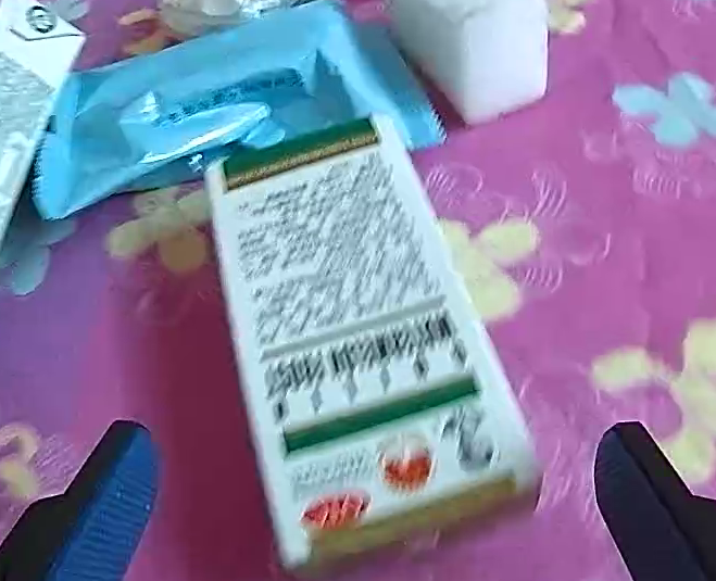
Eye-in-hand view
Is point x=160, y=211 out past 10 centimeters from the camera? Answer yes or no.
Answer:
yes
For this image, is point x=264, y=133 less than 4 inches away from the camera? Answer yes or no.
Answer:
no
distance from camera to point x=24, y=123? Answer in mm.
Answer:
approx. 180 millimeters
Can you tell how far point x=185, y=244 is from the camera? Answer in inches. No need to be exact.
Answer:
approx. 8 inches
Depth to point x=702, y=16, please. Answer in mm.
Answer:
approx. 220 millimeters
